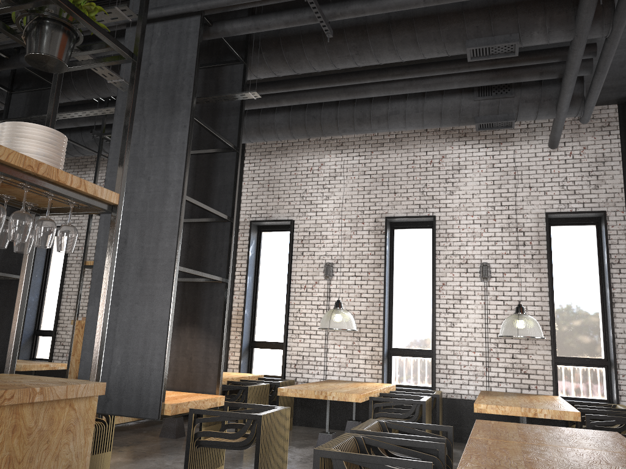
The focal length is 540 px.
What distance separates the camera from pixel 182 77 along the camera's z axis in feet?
16.2

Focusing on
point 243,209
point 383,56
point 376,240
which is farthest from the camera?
point 243,209

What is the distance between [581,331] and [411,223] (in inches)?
117

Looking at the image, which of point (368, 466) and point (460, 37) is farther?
point (460, 37)

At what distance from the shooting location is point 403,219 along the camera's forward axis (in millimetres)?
8785

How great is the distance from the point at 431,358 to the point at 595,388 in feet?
7.53

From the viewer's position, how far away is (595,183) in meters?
7.95

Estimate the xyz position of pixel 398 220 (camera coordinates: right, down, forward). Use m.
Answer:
(1.40, -0.05, 8.84)

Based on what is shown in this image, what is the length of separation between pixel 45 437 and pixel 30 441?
0.27ft

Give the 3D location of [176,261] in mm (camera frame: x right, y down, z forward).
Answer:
(-1140, 316, 4543)

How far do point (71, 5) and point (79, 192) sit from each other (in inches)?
36.9

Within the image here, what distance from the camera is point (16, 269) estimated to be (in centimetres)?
638

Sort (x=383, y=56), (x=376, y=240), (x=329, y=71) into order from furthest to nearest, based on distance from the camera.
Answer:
(x=376, y=240) → (x=329, y=71) → (x=383, y=56)

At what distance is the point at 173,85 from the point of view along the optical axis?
16.3 feet

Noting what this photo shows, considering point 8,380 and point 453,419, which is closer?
point 8,380

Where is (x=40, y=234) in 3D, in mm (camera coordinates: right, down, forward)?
(-1311, 52, 2609)

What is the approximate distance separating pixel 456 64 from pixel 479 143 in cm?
252

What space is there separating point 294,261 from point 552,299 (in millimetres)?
4068

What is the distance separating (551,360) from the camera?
7633mm

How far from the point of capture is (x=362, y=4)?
4803 millimetres

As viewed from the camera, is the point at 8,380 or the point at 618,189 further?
the point at 618,189

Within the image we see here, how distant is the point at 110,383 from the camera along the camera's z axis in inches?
176

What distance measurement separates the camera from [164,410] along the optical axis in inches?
170
